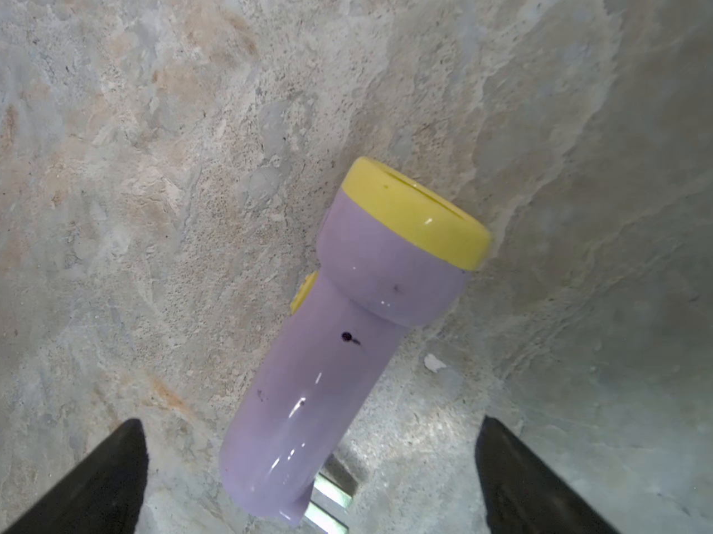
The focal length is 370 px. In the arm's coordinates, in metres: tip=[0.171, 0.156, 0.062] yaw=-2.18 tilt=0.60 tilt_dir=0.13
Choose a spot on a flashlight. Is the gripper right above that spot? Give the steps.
Flashlight: pixel (343, 339)
Spot straight below the gripper: (336, 398)
Offset right in the image ~ 0.002 m
Offset up in the image ~ 0.018 m
Image right, in the arm's axes = (cos(yaw), sin(yaw)) = (cos(-2.18), sin(-2.18)) = (-0.572, -0.820)
Image up, in the arm's axes = (-sin(yaw), cos(yaw)) = (0.820, -0.572)
Move = offset right * image right + offset up * image up = 0.002 * (-0.572, -0.820) + 0.018 * (0.820, -0.572) = (0.014, -0.012) m
New position = tip + move = (0.171, 0.156) + (0.014, -0.012) = (0.185, 0.144) m
Distance to move = sqrt(0.014**2 + (-0.012)**2) = 0.018 m
Lined up (within 0.02 m)? 0.018 < 0.02, so yes
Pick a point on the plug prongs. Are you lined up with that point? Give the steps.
Plug prongs: pixel (334, 493)
Spot straight below the gripper: (336, 398)
Offset right in the image ~ -0.013 m
Offset up in the image ~ -0.054 m
Image right, in the arm's axes = (cos(yaw), sin(yaw)) = (cos(-2.18), sin(-2.18)) = (-0.572, -0.820)
Image up, in the arm's axes = (-sin(yaw), cos(yaw)) = (0.820, -0.572)
Move = offset right * image right + offset up * image up = -0.013 * (-0.572, -0.820) + (-0.054) * (0.820, -0.572) = (-0.037, 0.042) m
New position = tip + move = (0.171, 0.156) + (-0.037, 0.042) = (0.134, 0.198) m
Distance to move = sqrt((-0.037)**2 + 0.042**2) = 0.056 m
Lined up (within 0.02 m)? 0.056 >= 0.02, so no
